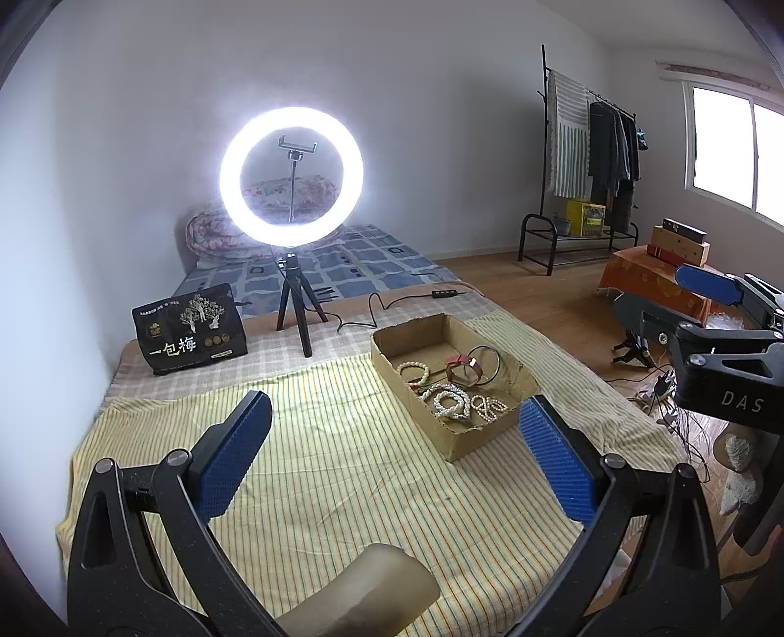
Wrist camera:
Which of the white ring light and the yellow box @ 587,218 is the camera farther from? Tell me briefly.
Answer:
The yellow box.
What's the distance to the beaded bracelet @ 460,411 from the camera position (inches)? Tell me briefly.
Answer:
Maybe 16.5 inches.
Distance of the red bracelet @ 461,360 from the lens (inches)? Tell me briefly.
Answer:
I'd say 18.0 inches.
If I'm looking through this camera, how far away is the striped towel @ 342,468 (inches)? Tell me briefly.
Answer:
The depth is 13.7 inches.
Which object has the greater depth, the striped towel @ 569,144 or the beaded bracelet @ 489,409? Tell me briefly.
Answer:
The striped towel sits farther back.
